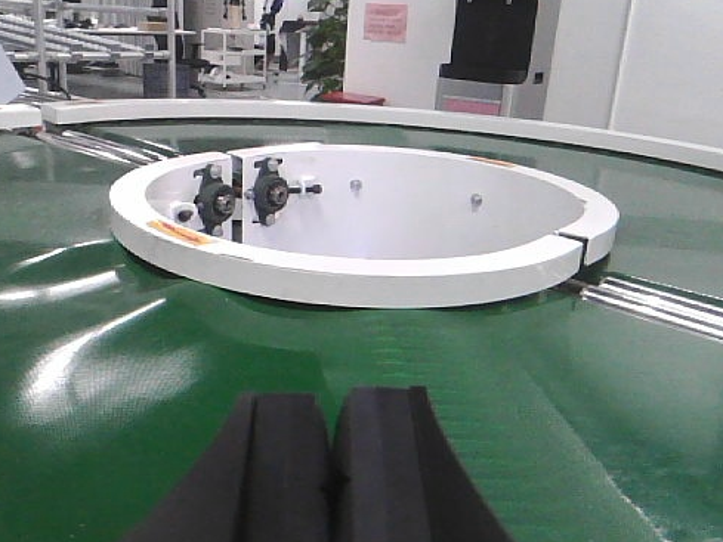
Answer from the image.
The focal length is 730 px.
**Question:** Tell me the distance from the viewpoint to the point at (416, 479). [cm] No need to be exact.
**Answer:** Close to 10cm.

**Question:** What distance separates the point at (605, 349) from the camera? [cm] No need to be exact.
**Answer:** It's about 59cm away.

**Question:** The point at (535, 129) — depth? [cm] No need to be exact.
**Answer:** Maybe 157cm.

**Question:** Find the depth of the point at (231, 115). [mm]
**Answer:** Close to 1551mm.

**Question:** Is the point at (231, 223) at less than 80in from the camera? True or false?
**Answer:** true

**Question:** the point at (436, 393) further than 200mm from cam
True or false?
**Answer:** true

